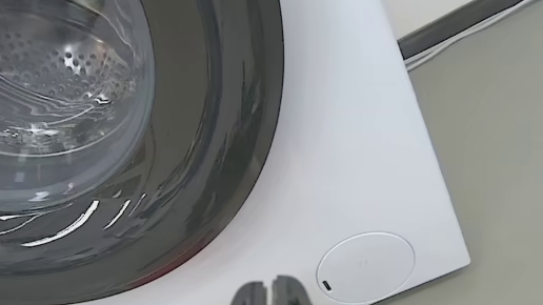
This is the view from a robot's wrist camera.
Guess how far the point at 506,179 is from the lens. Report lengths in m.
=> ~0.733m
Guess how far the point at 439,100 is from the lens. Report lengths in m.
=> ~0.957m
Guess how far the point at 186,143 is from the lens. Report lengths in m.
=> ~0.474m
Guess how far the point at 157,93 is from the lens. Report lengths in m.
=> ~0.459m
